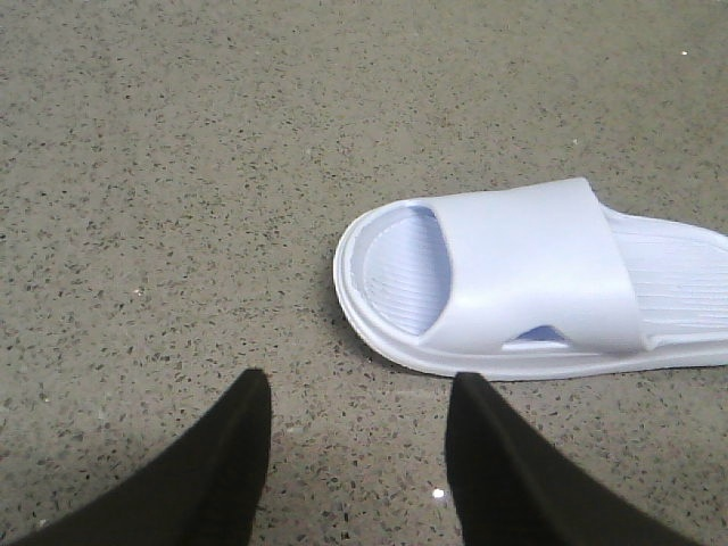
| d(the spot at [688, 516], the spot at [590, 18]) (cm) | 40 |
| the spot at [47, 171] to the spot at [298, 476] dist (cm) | 19 |
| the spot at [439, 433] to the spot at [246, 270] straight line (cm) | 12 |
